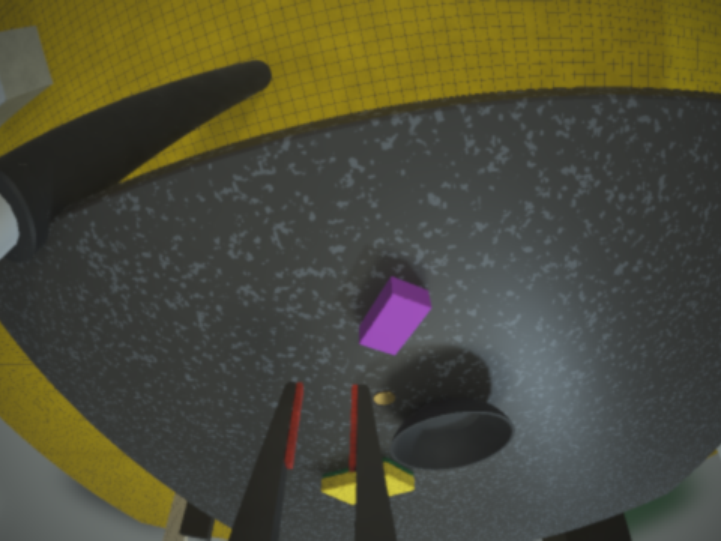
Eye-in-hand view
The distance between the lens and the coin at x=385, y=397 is 12.5 in.
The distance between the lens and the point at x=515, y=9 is 28.6 in.
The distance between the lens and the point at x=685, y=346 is 11.6 in.
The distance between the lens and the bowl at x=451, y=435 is 13.9 in.
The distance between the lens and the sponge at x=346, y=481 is 15.7 in.
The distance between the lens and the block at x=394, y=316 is 9.3 in.
